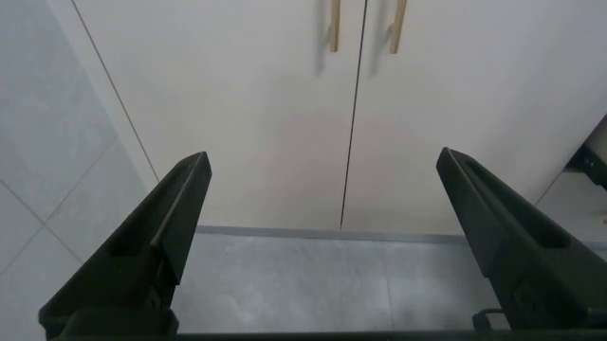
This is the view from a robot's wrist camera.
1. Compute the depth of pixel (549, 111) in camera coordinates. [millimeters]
About 476 mm.
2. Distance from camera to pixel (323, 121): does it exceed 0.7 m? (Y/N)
N.
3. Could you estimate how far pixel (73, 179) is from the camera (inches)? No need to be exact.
About 18 in.
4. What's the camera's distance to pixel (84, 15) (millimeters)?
About 411 mm.
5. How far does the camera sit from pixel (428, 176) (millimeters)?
About 591 mm.
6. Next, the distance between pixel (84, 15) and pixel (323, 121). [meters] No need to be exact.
About 0.36 m.
